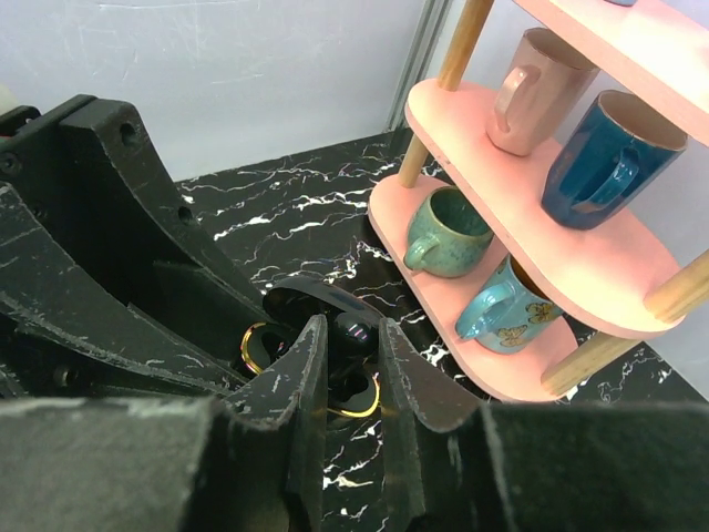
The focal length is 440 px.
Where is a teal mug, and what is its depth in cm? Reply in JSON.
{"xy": [449, 238], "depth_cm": 51.0}
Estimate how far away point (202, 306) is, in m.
0.16
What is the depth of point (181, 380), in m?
0.13
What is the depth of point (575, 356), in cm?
46.3
